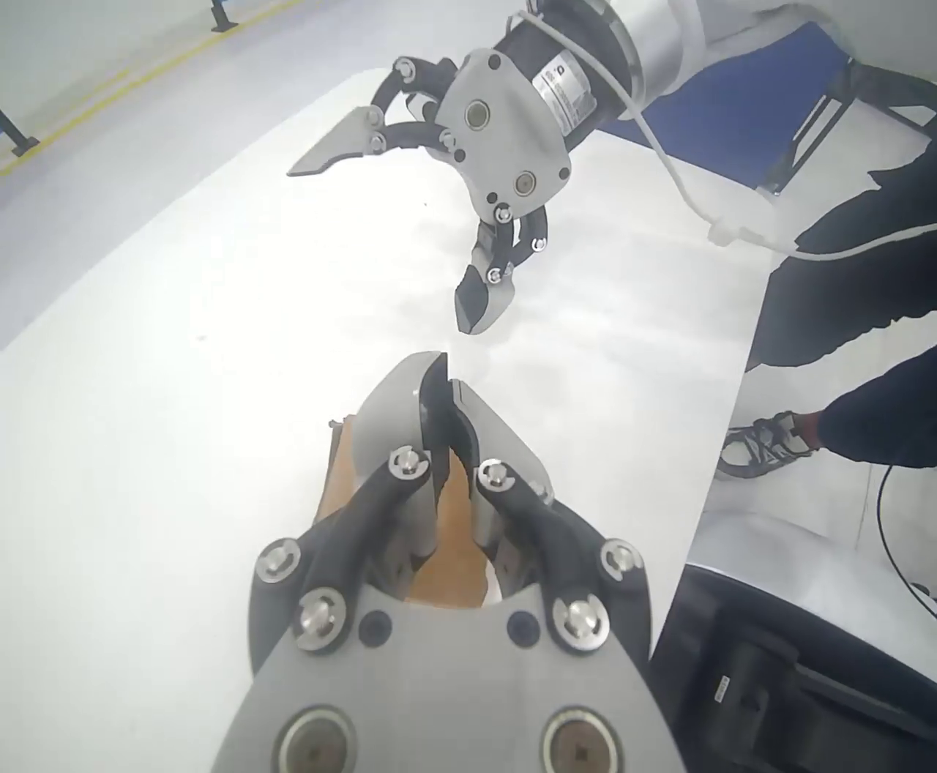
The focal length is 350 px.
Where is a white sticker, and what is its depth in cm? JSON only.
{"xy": [561, 81], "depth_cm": 14.8}
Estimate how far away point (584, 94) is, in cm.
15.2
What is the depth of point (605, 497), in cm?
24.3
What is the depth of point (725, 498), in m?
0.900
